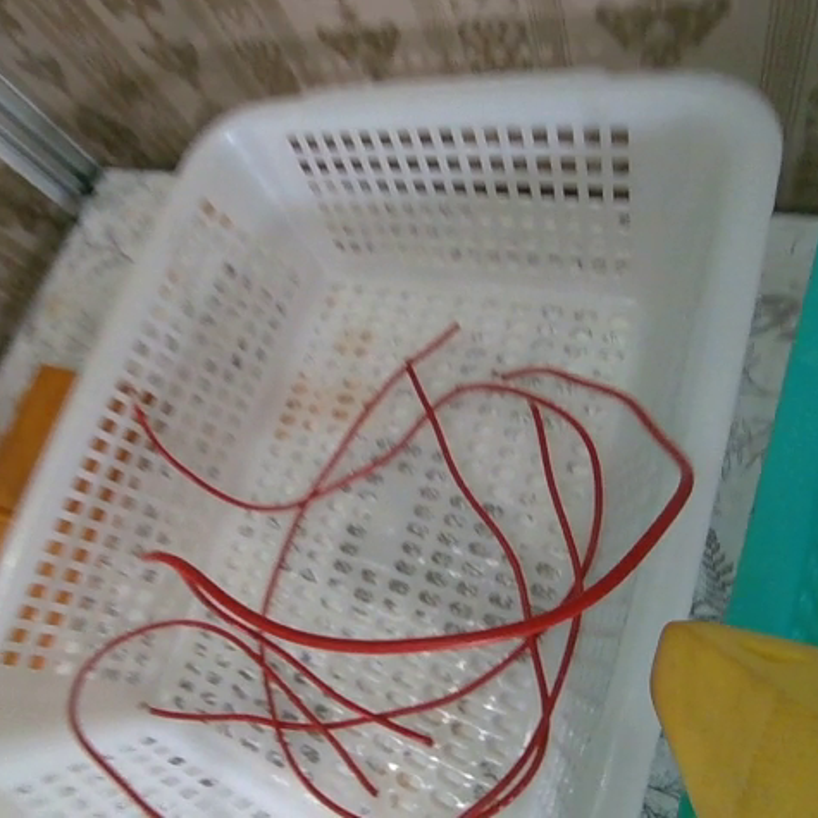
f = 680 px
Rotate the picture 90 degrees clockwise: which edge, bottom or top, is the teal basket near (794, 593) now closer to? bottom
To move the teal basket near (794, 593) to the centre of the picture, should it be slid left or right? left
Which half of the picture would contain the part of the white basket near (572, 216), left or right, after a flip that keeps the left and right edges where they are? right
